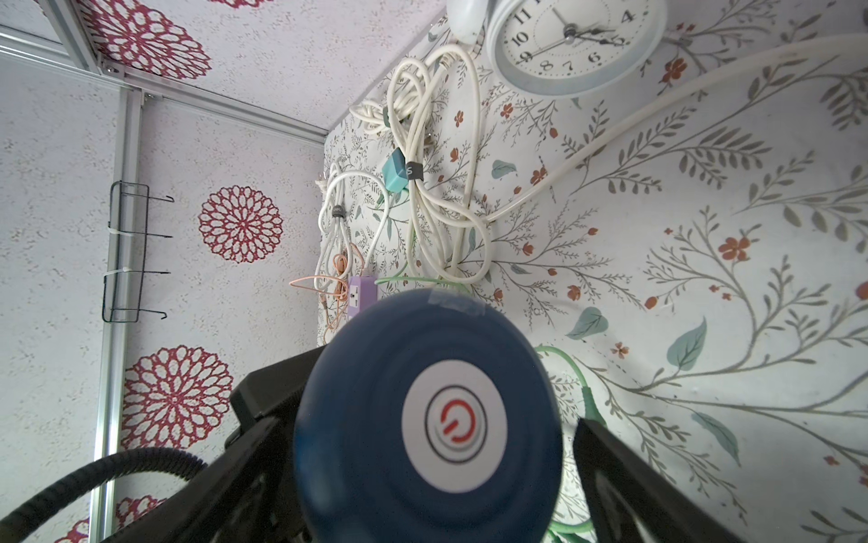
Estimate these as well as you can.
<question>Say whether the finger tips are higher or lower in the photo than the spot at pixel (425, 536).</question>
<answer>Higher.</answer>
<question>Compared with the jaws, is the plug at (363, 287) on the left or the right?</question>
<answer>Left.</answer>
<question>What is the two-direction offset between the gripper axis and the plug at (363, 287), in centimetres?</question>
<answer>Left by 11.5 centimetres, down by 16.5 centimetres.</answer>
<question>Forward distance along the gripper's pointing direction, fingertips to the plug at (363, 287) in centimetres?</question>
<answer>37.0 centimetres.</answer>
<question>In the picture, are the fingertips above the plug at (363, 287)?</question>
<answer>No.</answer>
